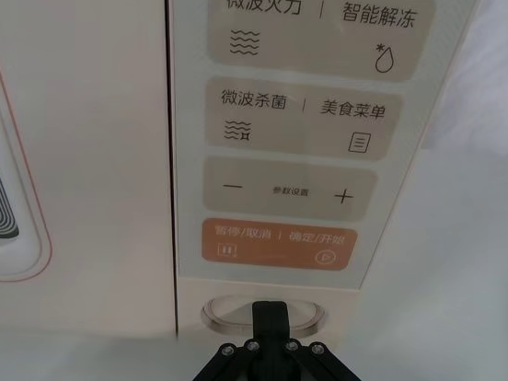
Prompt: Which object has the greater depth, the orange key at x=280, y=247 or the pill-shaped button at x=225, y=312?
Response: the pill-shaped button

